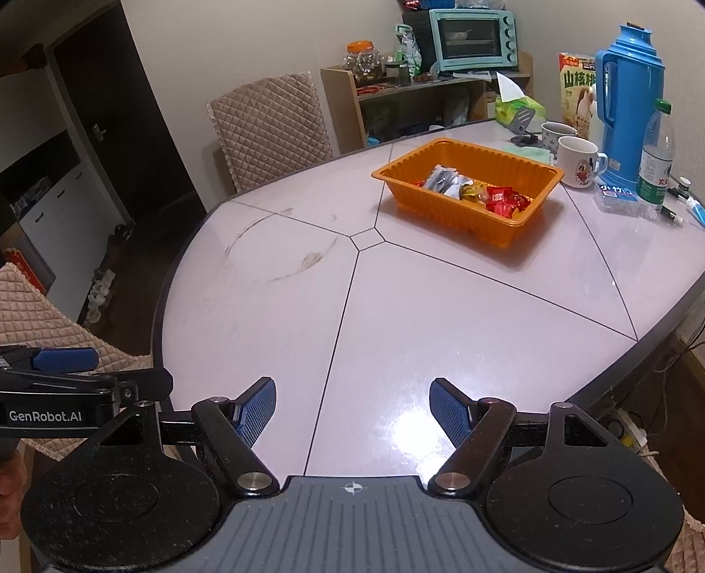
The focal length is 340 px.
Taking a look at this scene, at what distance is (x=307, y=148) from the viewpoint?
4.322ft

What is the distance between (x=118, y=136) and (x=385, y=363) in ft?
10.508

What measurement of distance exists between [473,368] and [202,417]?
1.031 ft

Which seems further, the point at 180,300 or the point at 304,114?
the point at 304,114

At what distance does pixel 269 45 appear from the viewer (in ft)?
3.880

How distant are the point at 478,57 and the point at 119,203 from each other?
10.375ft

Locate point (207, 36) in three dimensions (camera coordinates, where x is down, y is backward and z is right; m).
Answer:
(-1.095, -1.060, -0.627)

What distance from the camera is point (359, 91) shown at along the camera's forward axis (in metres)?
1.124

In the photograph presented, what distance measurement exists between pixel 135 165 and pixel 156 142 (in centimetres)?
31.3

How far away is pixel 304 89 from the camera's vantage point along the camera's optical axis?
1173mm

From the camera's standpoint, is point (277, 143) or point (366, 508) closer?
point (366, 508)

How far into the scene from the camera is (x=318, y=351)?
1.302 feet

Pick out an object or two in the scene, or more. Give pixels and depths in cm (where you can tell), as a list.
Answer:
- blue thermos [629,108]
- pale table [273,316]: 45.6 cm
- water bottle [656,160]
- orange plastic tray [449,213]: 49.4 cm

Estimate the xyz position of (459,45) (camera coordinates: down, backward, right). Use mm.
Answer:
(-1057, -1138, 458)

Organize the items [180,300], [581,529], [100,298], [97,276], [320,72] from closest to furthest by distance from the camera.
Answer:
[581,529] < [180,300] < [320,72] < [100,298] < [97,276]

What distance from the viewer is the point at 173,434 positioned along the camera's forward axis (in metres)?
0.079

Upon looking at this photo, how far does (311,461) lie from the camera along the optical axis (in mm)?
300

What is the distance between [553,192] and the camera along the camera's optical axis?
54.0 centimetres
